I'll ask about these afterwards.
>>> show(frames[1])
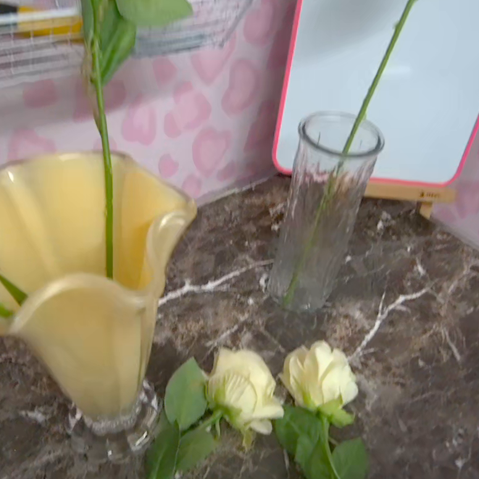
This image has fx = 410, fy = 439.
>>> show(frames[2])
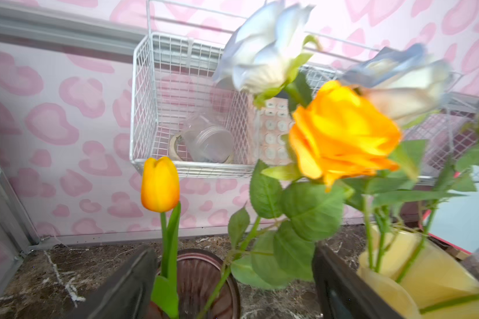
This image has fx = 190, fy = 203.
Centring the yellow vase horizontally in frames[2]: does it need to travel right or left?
Left
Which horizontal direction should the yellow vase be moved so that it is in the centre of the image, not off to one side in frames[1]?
Right
